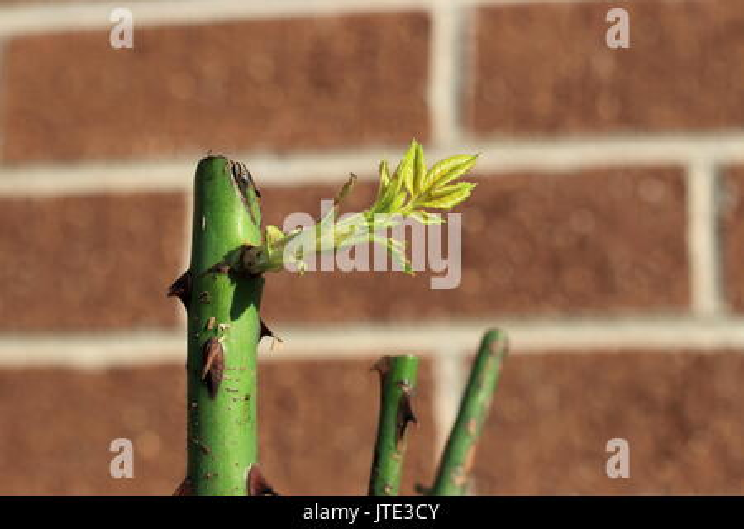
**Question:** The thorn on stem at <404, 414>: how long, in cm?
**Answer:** 1.3 cm

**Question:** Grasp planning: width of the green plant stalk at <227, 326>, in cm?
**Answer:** 1.3 cm

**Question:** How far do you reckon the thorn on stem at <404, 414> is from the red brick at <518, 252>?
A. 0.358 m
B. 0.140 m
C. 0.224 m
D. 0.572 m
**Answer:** A

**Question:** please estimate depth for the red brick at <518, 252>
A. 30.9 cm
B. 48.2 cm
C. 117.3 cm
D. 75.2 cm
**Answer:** D

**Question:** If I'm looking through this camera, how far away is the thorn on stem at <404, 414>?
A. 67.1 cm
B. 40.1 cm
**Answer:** B

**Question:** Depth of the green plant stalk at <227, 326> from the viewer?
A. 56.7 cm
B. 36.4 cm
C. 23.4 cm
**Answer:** B

